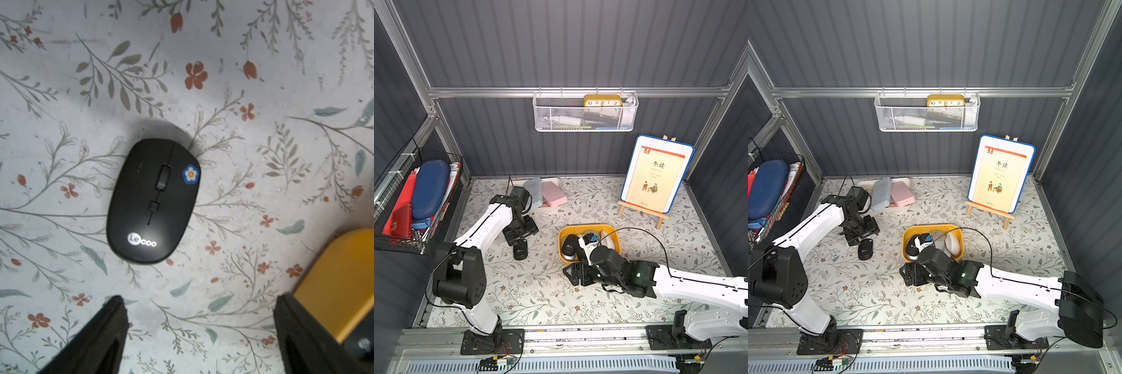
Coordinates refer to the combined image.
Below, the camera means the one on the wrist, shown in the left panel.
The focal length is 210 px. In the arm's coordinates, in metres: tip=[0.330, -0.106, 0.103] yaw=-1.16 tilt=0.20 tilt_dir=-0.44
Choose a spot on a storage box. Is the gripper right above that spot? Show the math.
Storage box: pixel (353, 258)
Where the gripper would land: (186, 229)
Gap right in the picture ≈ 0.137 m
Gap up in the picture ≈ -0.031 m
Picture right, in the arm's axes = (cos(yaw), sin(yaw)) = (cos(-1.16), sin(-1.16)) = (0.399, -0.917)
Picture up, in the arm's axes = (-sin(yaw), cos(yaw)) = (0.917, 0.399)
Move = gap right × picture right + gap up × picture up = 0.137 × (0.399, -0.917) + (-0.031) × (0.917, 0.399) = (0.026, -0.138) m
Target = tip + move = (0.330, -0.106) + (0.026, -0.138) = (0.356, -0.244) m
Distance to move = √(0.026² + (-0.138)²) = 0.140 m
Lined up (within 0.02 m)? 0.140 ≥ 0.02, so no
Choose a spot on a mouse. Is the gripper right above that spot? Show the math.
Mouse: pixel (154, 202)
Where the gripper would land: (186, 229)
Gap right in the picture ≈ -0.020 m
Gap up in the picture ≈ 0.023 m
Picture right, in the arm's axes = (cos(yaw), sin(yaw)) = (cos(-1.16), sin(-1.16)) = (0.399, -0.917)
Picture up, in the arm's axes = (-sin(yaw), cos(yaw)) = (0.917, 0.399)
Move = gap right × picture right + gap up × picture up = -0.020 × (0.399, -0.917) + 0.023 × (0.917, 0.399) = (0.013, 0.028) m
Target = tip + move = (0.330, -0.106) + (0.013, 0.028) = (0.343, -0.078) m
Distance to move = √(0.013² + 0.028²) = 0.031 m
Lined up (within 0.02 m)? 0.031 ≥ 0.02, so no
